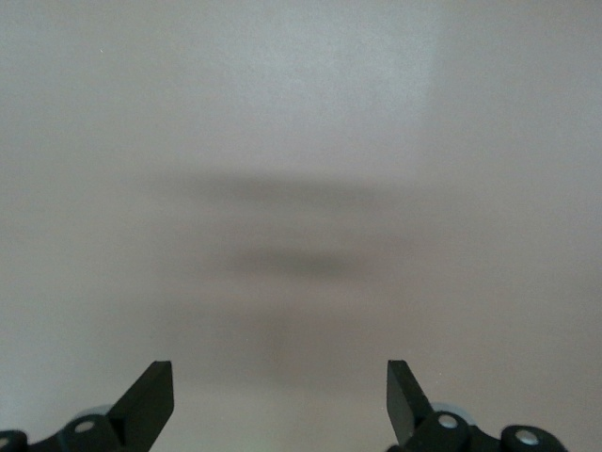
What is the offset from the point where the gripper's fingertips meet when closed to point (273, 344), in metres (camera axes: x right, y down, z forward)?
(-0.034, 0.103, 0.365)

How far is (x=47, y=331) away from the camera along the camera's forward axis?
0.528 metres

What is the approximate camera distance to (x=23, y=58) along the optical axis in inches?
16.48

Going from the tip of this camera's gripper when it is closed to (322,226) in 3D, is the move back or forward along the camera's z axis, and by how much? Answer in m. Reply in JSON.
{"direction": "forward", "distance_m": 0.310}

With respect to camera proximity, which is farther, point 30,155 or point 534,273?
point 534,273

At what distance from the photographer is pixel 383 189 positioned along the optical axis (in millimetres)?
459

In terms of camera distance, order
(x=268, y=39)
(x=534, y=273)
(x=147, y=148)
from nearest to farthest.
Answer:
(x=268, y=39)
(x=147, y=148)
(x=534, y=273)

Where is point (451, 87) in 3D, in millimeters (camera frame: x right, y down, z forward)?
(171, -166, 422)

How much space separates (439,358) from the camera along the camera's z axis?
532 millimetres

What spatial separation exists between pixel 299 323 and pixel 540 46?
44.9cm

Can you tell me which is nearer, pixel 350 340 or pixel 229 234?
pixel 229 234

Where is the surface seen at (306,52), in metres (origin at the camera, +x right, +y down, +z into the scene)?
(0.003, -0.202, 0.412)

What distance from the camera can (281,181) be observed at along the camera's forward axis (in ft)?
1.501

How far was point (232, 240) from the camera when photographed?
48.2 centimetres

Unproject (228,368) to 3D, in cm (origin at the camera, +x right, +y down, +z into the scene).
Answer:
(-11.3, 20.7, 54.3)

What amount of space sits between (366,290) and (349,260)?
5.1 centimetres

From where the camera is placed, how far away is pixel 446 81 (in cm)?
42.0

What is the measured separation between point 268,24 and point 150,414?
1.326ft

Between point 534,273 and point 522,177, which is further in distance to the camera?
point 534,273

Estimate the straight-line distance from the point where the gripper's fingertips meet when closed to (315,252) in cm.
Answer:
32.3

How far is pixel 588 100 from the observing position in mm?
424

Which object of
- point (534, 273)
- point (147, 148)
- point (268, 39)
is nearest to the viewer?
point (268, 39)

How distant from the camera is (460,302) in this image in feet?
1.655

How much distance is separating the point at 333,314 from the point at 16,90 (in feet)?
1.584

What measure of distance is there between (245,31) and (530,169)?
378 mm

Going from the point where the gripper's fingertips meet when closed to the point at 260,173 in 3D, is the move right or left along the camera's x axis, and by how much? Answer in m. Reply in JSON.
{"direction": "left", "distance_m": 0.044}

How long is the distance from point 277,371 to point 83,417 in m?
0.464
